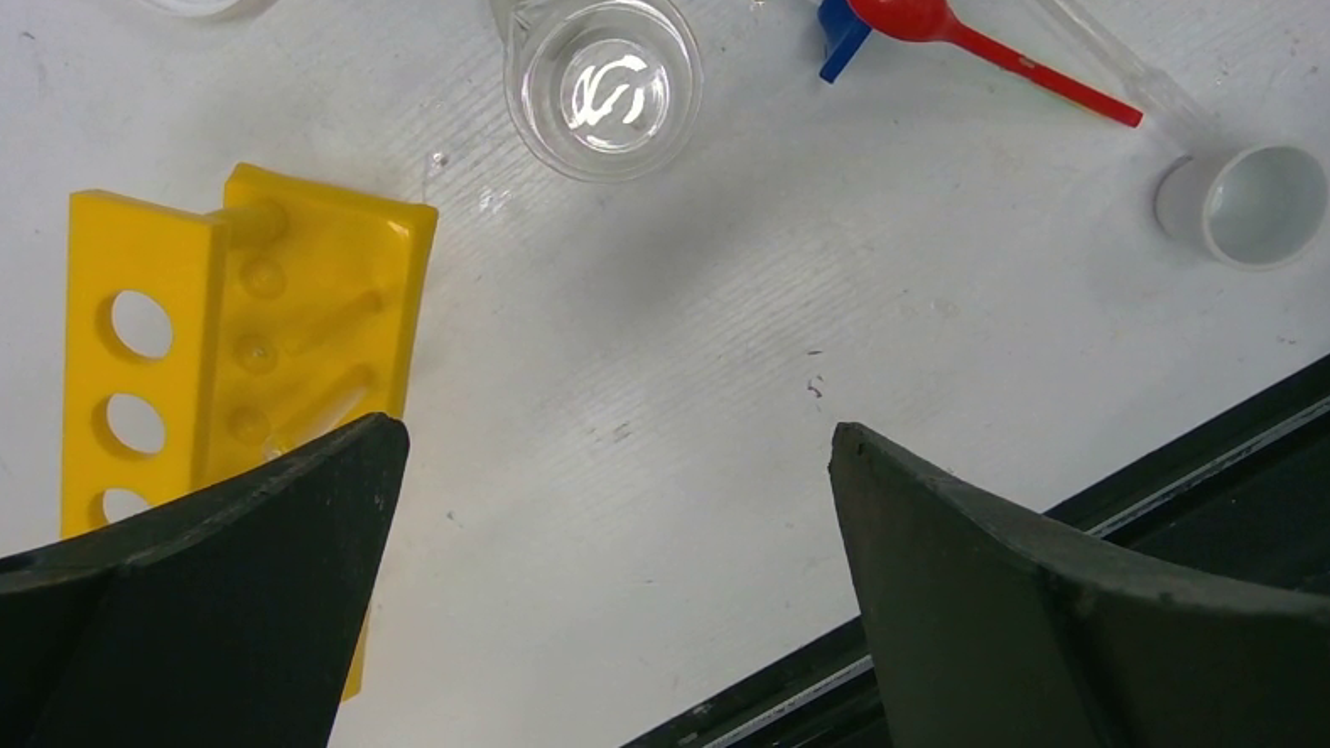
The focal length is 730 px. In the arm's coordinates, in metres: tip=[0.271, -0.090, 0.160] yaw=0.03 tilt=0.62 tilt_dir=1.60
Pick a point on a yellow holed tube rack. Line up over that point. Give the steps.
Yellow holed tube rack: pixel (282, 279)
Going straight down, the gripper lands at: (629, 295)
Offset right in the picture ≈ -0.134 m
Offset up in the picture ≈ 0.009 m
Picture right, in the arm's axes = (cos(yaw), sin(yaw)) = (cos(0.03), sin(0.03)) = (1.000, 0.030)
Picture up, in the arm's axes = (-sin(yaw), cos(yaw)) = (-0.030, 1.000)
Move = offset right × picture right + offset up × picture up = -0.134 × (1.000, 0.030) + 0.009 × (-0.030, 1.000) = (-0.134, 0.005) m
Target = tip + move = (0.271, -0.090) + (-0.134, 0.005) = (0.137, -0.085) m
Distance to move = √((-0.134)² + 0.005²) = 0.134 m
Lined up before moving (within 0.02 m)? 0.134 ≥ 0.02, so no
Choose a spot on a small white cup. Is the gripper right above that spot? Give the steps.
Small white cup: pixel (1241, 203)
Going straight down, the gripper lands at: (629, 295)
Offset right in the picture ≈ 0.229 m
Offset up in the picture ≈ 0.040 m
Picture right, in the arm's axes = (cos(yaw), sin(yaw)) = (cos(0.03), sin(0.03)) = (1.000, 0.030)
Picture up, in the arm's axes = (-sin(yaw), cos(yaw)) = (-0.030, 1.000)
Move = offset right × picture right + offset up × picture up = 0.229 × (1.000, 0.030) + 0.040 × (-0.030, 1.000) = (0.228, 0.047) m
Target = tip + move = (0.271, -0.090) + (0.228, 0.047) = (0.499, -0.043) m
Distance to move = √(0.228² + 0.047²) = 0.233 m
Lined up (within 0.02 m)? 0.233 ≥ 0.02, so no
